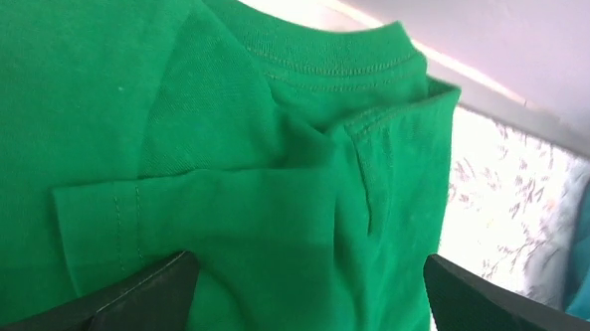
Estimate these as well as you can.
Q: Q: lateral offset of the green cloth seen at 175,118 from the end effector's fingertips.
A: Seen from the wrist camera, the green cloth seen at 175,118 is offset from the fingertips by 4.8 cm left.
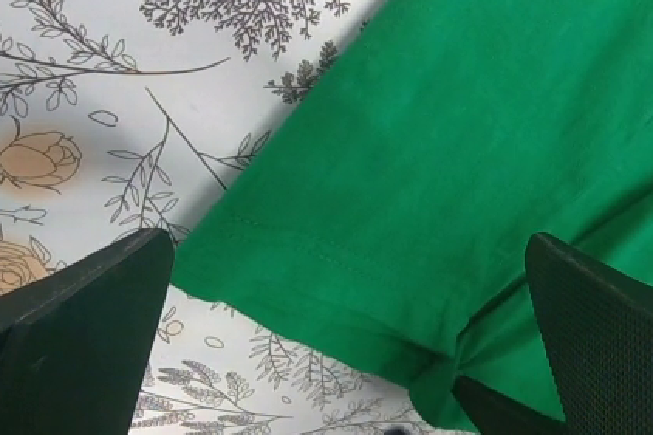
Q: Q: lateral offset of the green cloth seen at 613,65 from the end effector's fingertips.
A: Seen from the wrist camera, the green cloth seen at 613,65 is offset from the fingertips by 9.0 cm right.
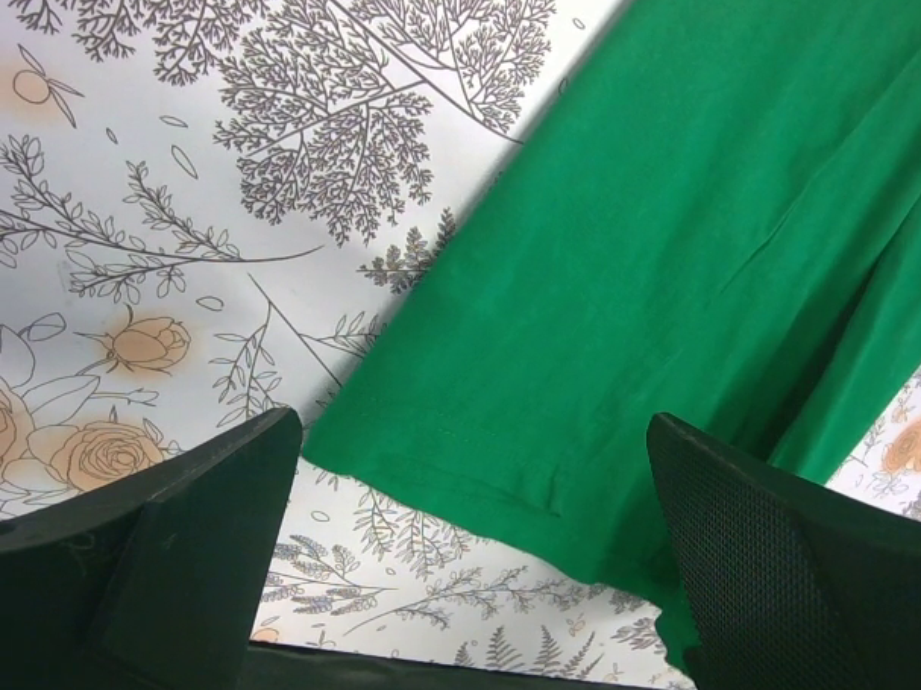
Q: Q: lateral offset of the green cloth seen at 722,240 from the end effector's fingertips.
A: Seen from the wrist camera, the green cloth seen at 722,240 is offset from the fingertips by 9.7 cm right.
